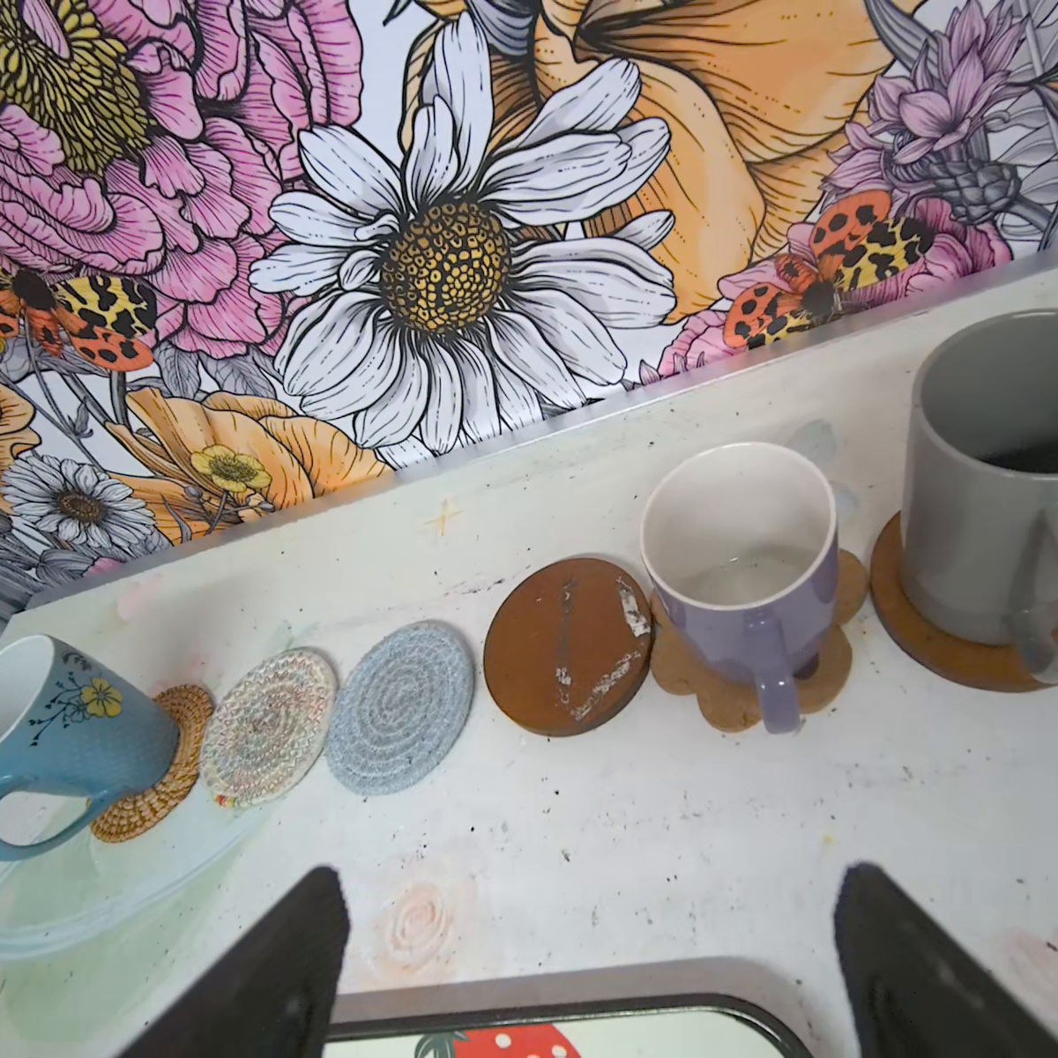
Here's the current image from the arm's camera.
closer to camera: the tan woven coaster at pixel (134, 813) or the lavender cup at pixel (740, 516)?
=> lavender cup
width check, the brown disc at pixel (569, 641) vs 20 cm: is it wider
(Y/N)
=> N
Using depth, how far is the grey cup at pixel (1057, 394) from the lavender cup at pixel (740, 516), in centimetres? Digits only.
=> 14.0
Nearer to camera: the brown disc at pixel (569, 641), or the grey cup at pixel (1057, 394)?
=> grey cup
